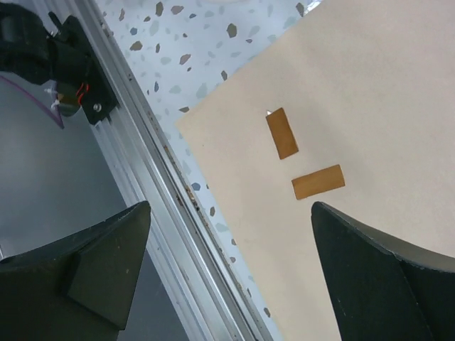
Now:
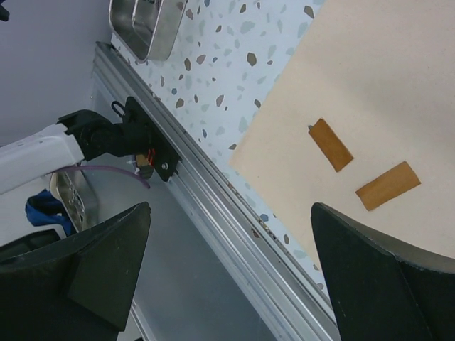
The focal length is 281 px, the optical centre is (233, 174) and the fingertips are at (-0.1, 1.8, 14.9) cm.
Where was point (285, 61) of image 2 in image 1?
[264, 45]
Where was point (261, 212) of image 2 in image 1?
[195, 181]
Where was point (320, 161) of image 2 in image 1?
[268, 145]
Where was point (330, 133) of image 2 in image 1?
[285, 124]
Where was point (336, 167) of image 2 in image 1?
[281, 155]
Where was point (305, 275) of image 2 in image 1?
[217, 248]
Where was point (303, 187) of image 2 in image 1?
[245, 166]
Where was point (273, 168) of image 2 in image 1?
[220, 141]
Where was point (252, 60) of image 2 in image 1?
[232, 31]
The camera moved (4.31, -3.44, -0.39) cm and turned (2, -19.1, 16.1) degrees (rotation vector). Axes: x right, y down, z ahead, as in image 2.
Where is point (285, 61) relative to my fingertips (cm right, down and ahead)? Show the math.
Match in image 1: (264, 45)
Lens distortion: small
With the camera's turn undone = (264, 45) rotated by (-2, 19.1, -16.1) degrees = (324, 30)
Disparity in x = 324 - 285 = 39 px
Pixels from centre = 324 - 233 = 91 px
Depth = (focal length · move right - pixels from centre · move ahead) / disparity = (281 · 4.31 - 91 · (-0.39)) / 39 = (1211.11 - (-35.49)) / 39 = 1246.6 / 39 = 32.0 cm
Right of the camera ≈ 6.0 cm
Down from the camera ≈ -13.1 cm
Offset = (right, down, depth) - fingertips = (6.0, -13.1, 32.0) - (-0.1, 1.8, 14.9) = (6.1, -14.9, 17.1) cm
Between the fingers? no
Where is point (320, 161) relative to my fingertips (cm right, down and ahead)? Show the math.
Match in image 1: (268, 145)
Lens distortion: small
With the camera's turn undone = (268, 145) rotated by (-2, 19.1, -16.1) degrees = (360, 129)
Disparity in x = 360 - 320 = 40 px
Pixels from centre = 360 - 233 = 127 px
Depth = (focal length · move right - pixels from centre · move ahead) / disparity = (281 · 4.31 - 127 · (-0.39)) / 40 = (1211.11 - (-49.53)) / 40 = 1260.64 / 40 = 31.5 cm
Right of the camera ≈ 9.8 cm
Down from the camera ≈ -1.6 cm
Offset = (right, down, depth) - fingertips = (9.8, -1.6, 31.5) - (-0.1, 1.8, 14.9) = (9.9, -3.4, 16.6) cm
Between the fingers? no
